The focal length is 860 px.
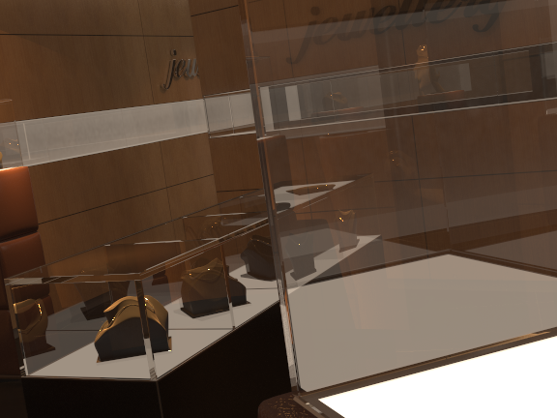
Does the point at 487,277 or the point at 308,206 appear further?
the point at 308,206

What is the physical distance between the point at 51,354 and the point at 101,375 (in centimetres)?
22

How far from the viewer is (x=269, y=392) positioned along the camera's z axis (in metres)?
3.64

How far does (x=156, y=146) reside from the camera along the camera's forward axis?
9325 millimetres

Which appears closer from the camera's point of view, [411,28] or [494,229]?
[494,229]

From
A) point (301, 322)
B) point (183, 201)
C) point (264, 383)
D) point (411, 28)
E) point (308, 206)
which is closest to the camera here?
point (411, 28)

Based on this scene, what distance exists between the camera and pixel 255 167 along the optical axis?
7902 mm

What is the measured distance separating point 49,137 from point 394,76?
7633 millimetres

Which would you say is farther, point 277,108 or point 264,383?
point 264,383

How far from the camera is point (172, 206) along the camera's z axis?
376 inches

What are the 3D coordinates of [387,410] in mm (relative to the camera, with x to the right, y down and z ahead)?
(65, 121, 518)

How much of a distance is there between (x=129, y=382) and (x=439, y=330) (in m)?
2.62

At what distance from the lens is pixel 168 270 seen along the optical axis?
301cm

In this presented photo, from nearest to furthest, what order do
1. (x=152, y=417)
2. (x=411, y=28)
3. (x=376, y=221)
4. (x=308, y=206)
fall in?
(x=411, y=28)
(x=376, y=221)
(x=308, y=206)
(x=152, y=417)

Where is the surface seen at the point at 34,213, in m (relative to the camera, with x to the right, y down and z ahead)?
(-1.81, 0.03, 6.30)

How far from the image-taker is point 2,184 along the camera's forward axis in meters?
6.01

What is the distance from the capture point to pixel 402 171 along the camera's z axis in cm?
45

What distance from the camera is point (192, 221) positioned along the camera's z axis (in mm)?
4003

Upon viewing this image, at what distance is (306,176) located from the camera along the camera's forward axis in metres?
0.57

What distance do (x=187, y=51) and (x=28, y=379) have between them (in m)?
7.37

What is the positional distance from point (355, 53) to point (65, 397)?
2820 mm

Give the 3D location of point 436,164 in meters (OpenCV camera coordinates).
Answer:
(0.08, -0.02, 0.42)

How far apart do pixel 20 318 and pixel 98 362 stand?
14.0 inches
